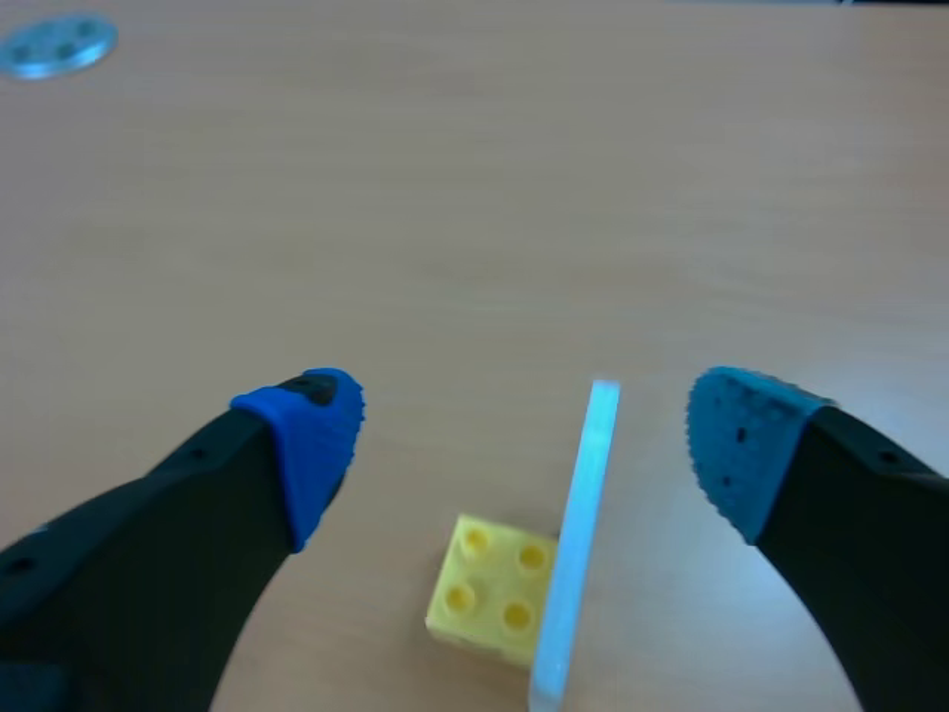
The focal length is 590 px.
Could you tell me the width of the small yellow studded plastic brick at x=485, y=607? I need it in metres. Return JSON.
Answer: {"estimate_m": 0.028}
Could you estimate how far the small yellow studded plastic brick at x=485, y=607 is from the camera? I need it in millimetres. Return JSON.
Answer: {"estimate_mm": 153}
